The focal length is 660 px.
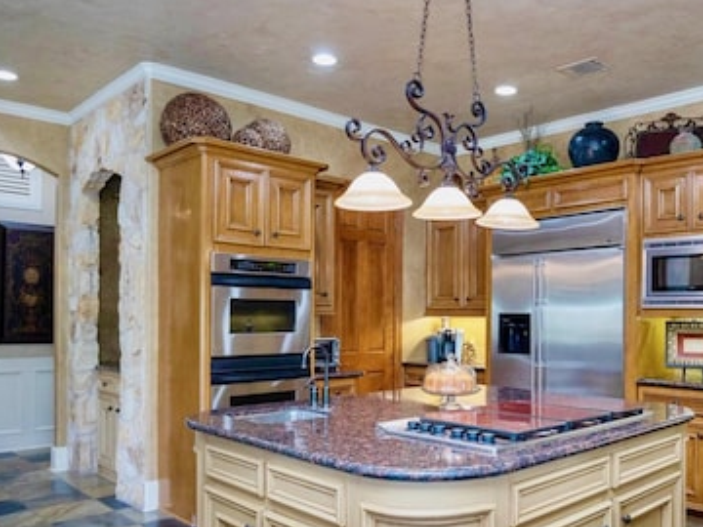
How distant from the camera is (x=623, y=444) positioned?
2355 mm

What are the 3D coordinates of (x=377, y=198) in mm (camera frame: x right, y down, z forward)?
(114, -258, 2673)

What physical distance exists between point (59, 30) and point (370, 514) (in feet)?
11.5

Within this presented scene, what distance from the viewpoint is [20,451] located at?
6.55 meters

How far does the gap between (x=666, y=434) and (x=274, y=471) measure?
1.63 metres

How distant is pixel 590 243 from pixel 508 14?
1.82 metres

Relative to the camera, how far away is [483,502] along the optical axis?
1897 millimetres

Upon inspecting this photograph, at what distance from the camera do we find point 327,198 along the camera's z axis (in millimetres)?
5173

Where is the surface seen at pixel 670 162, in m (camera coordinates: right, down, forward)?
(2.18, -0.69, 4.34)

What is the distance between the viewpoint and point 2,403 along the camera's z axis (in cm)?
655

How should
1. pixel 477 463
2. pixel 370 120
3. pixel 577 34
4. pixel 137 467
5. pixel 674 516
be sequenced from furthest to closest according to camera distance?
pixel 370 120
pixel 137 467
pixel 577 34
pixel 674 516
pixel 477 463

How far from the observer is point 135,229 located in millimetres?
4804

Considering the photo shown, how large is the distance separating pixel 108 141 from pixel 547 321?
11.6 ft

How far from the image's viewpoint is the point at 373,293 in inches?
224

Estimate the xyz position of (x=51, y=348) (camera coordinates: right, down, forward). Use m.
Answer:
(-2.89, 0.85, 6.78)

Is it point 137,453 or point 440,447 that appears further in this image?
point 137,453

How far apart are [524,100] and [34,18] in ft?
10.6

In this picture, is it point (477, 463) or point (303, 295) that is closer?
point (477, 463)

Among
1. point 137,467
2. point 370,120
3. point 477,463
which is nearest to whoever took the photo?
point 477,463

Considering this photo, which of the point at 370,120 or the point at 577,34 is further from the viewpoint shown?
the point at 370,120

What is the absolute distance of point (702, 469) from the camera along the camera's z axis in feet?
12.9

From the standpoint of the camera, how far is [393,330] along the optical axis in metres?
5.82

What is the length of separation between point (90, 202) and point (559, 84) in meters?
3.81
